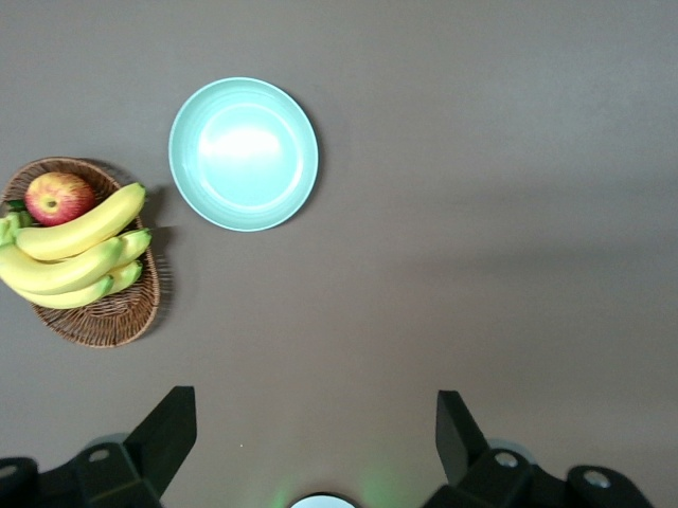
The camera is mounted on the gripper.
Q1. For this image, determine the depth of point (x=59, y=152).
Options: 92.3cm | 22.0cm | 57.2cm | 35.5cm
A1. 57.2cm

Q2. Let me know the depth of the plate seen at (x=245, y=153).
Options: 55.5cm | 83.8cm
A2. 55.5cm

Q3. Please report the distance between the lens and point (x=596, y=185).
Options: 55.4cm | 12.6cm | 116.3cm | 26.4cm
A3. 55.4cm

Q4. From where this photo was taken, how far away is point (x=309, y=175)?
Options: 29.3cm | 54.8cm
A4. 54.8cm

